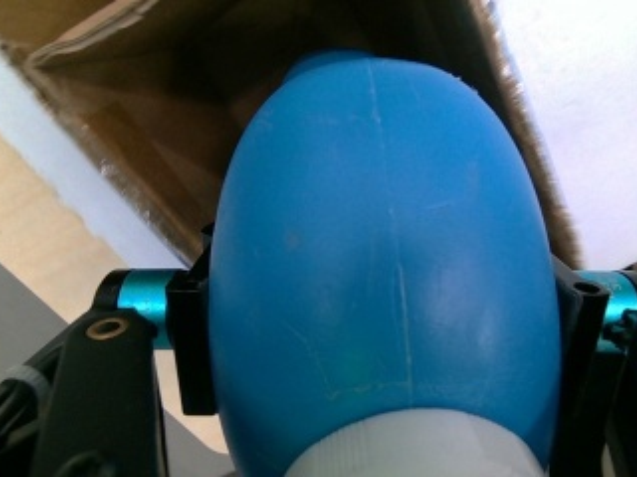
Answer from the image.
How far is the spot at pixel (x=22, y=249) from where the picture was taken?
0.313 metres
Tell me the distance from the viewpoint to the spot at pixel (x=219, y=80).
0.255 metres
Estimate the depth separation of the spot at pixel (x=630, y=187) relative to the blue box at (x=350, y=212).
not in the image
Where in the image can you see the blue bottle?
(x=375, y=279)
